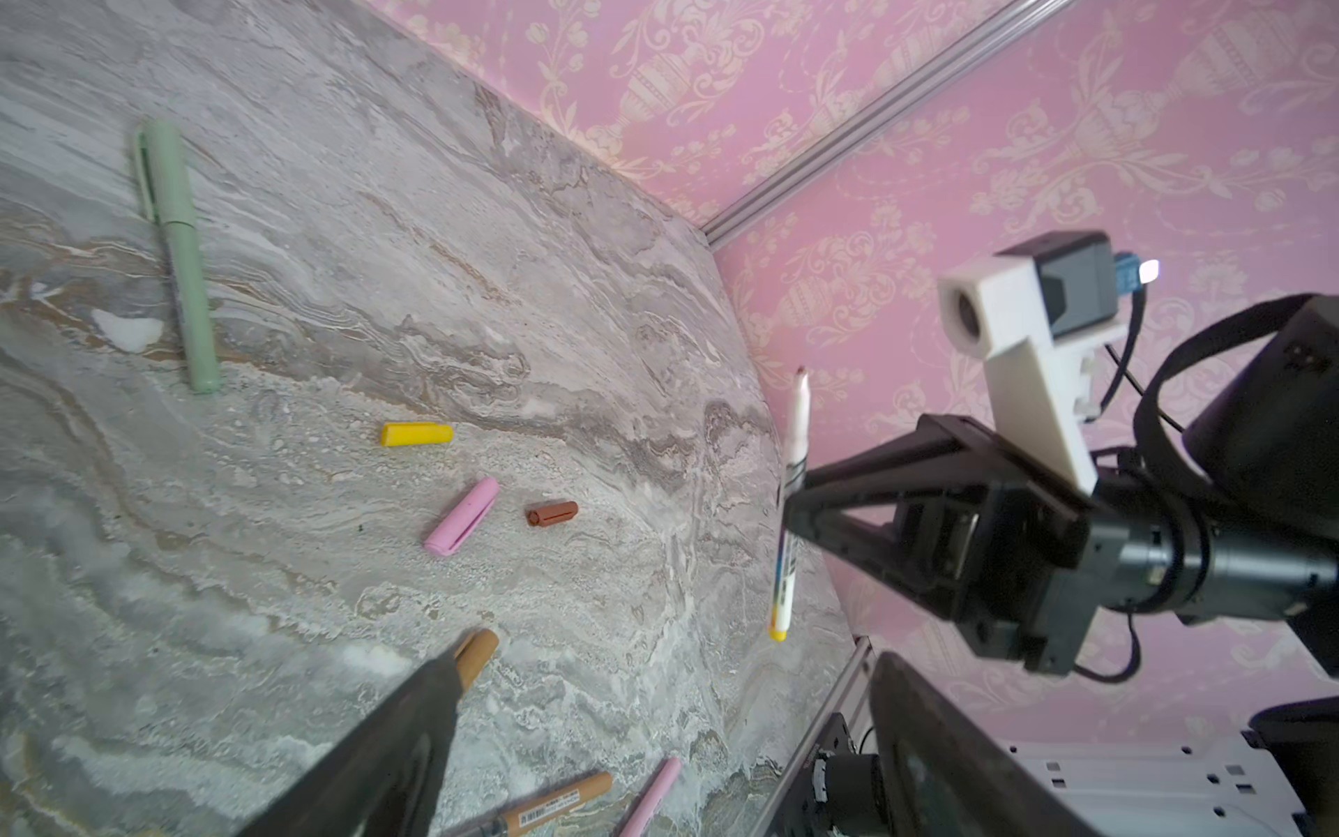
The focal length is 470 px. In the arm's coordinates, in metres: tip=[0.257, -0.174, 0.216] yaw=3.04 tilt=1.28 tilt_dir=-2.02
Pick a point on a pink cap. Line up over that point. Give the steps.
Pink cap: at (448, 536)
Where the gripper would land: (285, 746)
Gap right in the image ~ 0.039 m
Gap up in the image ~ 0.097 m
Image right, in the arm's axes = (cos(yaw), sin(yaw)) = (cos(3.04), sin(3.04)) = (-0.995, 0.101)
Image up, in the arm's axes = (-sin(yaw), cos(yaw)) = (-0.101, -0.995)
Move = gap right * image right + gap up * image up = 0.039 * (-0.995, 0.101) + 0.097 * (-0.101, -0.995) = (-0.049, -0.093) m
Target = tip + move = (0.257, -0.174) + (-0.049, -0.093) = (0.208, -0.267) m
Length of the move = sqrt((-0.049)**2 + (-0.093)**2) = 0.105 m
Lined up before the move (within 0.02 m)? 0.105 >= 0.02, so no
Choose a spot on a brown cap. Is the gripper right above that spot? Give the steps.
Brown cap: at (555, 513)
Where the gripper would land: (285, 746)
Gap right in the image ~ 0.112 m
Gap up in the image ~ 0.139 m
Image right, in the arm's axes = (cos(yaw), sin(yaw)) = (cos(3.04), sin(3.04)) = (-0.995, 0.101)
Image up, in the arm's axes = (-sin(yaw), cos(yaw)) = (-0.101, -0.995)
Move = gap right * image right + gap up * image up = 0.112 * (-0.995, 0.101) + 0.139 * (-0.101, -0.995) = (-0.125, -0.127) m
Target = tip + move = (0.257, -0.174) + (-0.125, -0.127) = (0.132, -0.301) m
Length of the move = sqrt((-0.125)**2 + (-0.127)**2) = 0.178 m
Lined up (within 0.02 m)? 0.178 >= 0.02, so no
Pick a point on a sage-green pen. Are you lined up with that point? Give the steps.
Sage-green pen: at (160, 155)
Where the gripper would land: (285, 746)
Gap right in the image ~ -0.154 m
Gap up in the image ~ 0.221 m
Image right, in the arm's axes = (cos(yaw), sin(yaw)) = (cos(3.04), sin(3.04)) = (-0.995, 0.101)
Image up, in the arm's axes = (-sin(yaw), cos(yaw)) = (-0.101, -0.995)
Move = gap right * image right + gap up * image up = -0.154 * (-0.995, 0.101) + 0.221 * (-0.101, -0.995) = (0.131, -0.235) m
Target = tip + move = (0.257, -0.174) + (0.131, -0.235) = (0.388, -0.409) m
Length of the move = sqrt(0.131**2 + (-0.235)**2) = 0.269 m
Lined up (within 0.02 m)? 0.269 >= 0.02, so no
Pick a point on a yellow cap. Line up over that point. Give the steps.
Yellow cap: at (402, 431)
Where the gripper would land: (285, 746)
Gap right in the image ~ -0.005 m, ignoring height (the point only appears right of the landing spot because of the viewpoint)
Gap up in the image ~ 0.144 m
Image right, in the arm's axes = (cos(yaw), sin(yaw)) = (cos(3.04), sin(3.04)) = (-0.995, 0.101)
Image up, in the arm's axes = (-sin(yaw), cos(yaw)) = (-0.101, -0.995)
Move = gap right * image right + gap up * image up = -0.005 * (-0.995, 0.101) + 0.144 * (-0.101, -0.995) = (-0.010, -0.144) m
Target = tip + move = (0.257, -0.174) + (-0.010, -0.144) = (0.247, -0.318) m
Length of the move = sqrt((-0.010)**2 + (-0.144)**2) = 0.144 m
Lined up before the move (within 0.02 m)? 0.144 >= 0.02, so no
